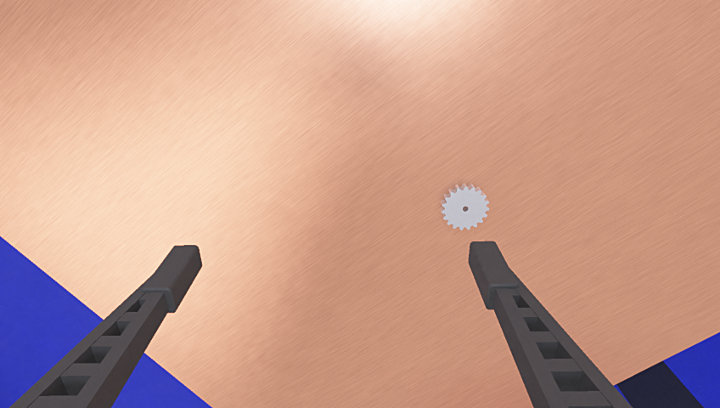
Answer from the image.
Has the gear seen at (467,200) got more than 70 centimetres of space between it and the camera? Answer: nope
Has pixel (241,331) got more than 30 centimetres of space between it and the camera? Answer: yep
Has pixel (595,42) got more than 90 centimetres of space between it and the camera? Answer: nope
